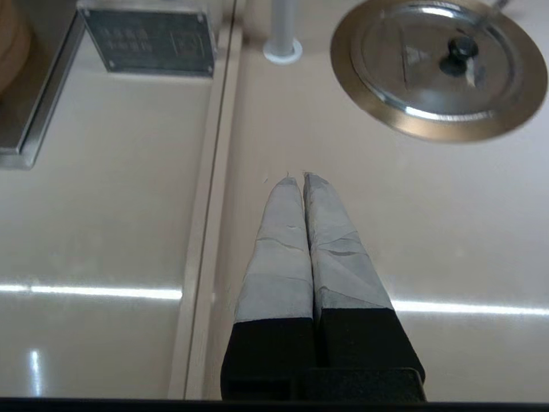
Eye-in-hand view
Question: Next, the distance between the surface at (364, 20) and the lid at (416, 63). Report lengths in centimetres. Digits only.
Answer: 11.6

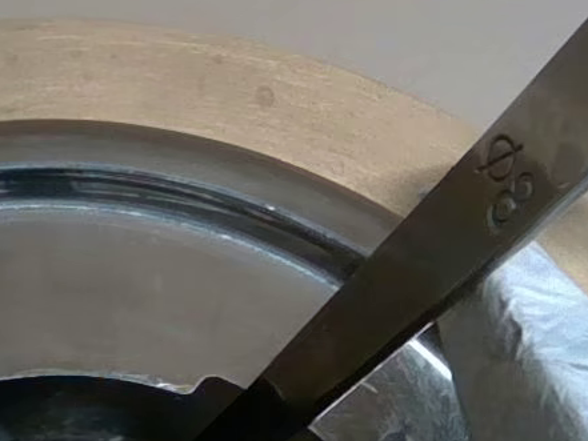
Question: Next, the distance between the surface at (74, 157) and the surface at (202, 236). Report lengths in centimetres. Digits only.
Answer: 3.2

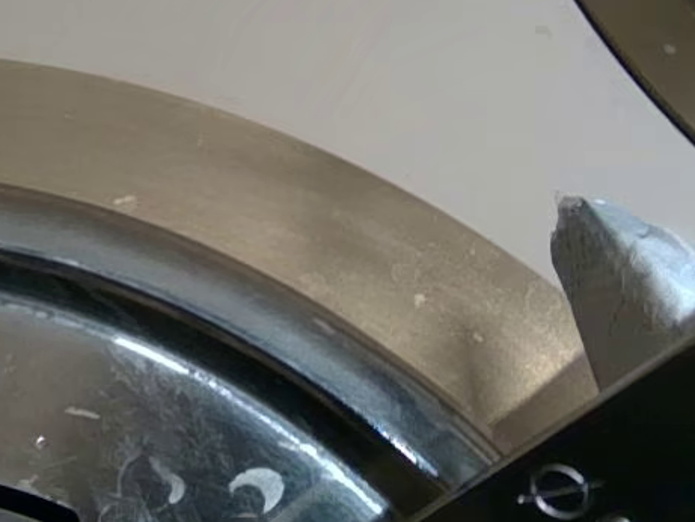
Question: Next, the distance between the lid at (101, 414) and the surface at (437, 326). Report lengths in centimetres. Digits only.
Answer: 5.4

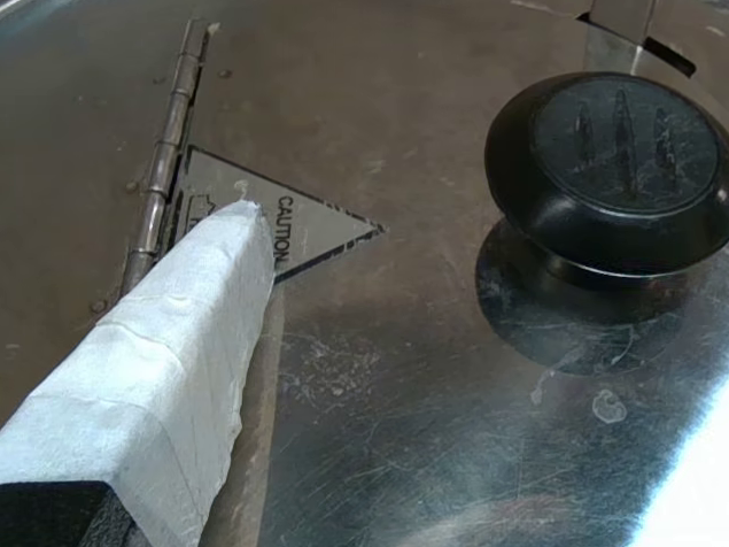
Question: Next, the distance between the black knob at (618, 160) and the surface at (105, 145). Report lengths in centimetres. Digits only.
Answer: 10.9

